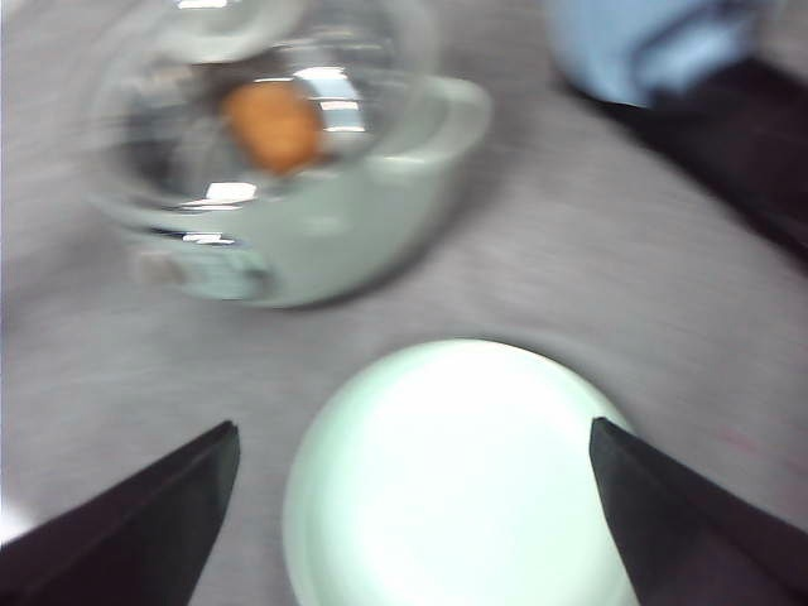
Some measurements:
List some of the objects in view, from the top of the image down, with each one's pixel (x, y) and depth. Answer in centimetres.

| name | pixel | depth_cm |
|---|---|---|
| glass lid | [196, 104] | 46.0 |
| orange food item | [279, 129] | 39.7 |
| light green plate | [455, 472] | 34.9 |

